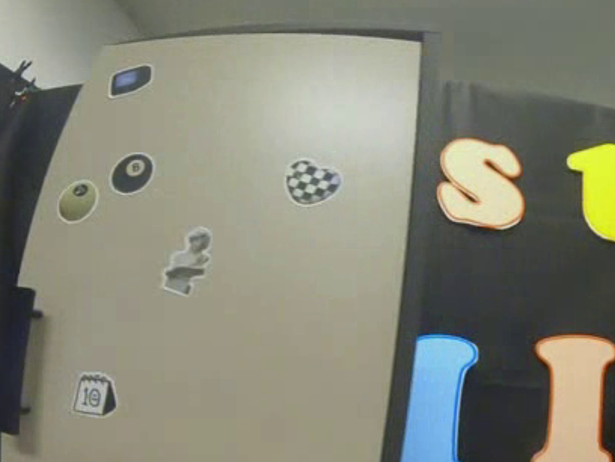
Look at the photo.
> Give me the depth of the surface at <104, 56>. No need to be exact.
48 cm
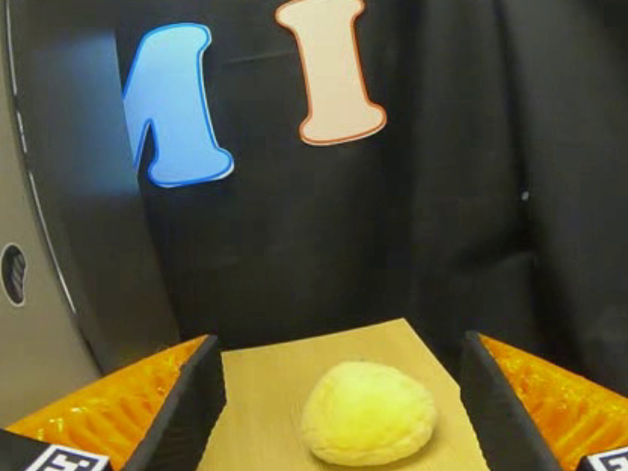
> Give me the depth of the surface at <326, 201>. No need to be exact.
83 cm
